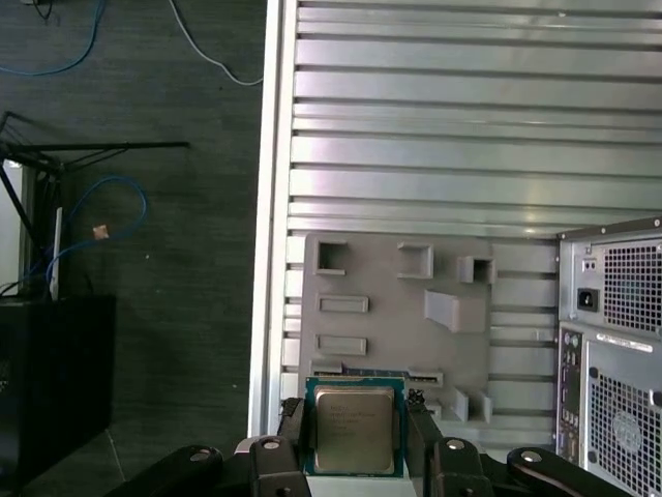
Which of these two is further from the camera: the cpu at pixel (354,425), the grey holder at pixel (398,312)?
The grey holder

Estimate how far from the lens the desk at pixel (465,124) is. Use cm.
About 48.7 centimetres

Which is the far one, the point at (211,348) or the case at pixel (615,343)?
The point at (211,348)

How far does the camera sit from the point at (80,332), in cm?
About 116.6 centimetres

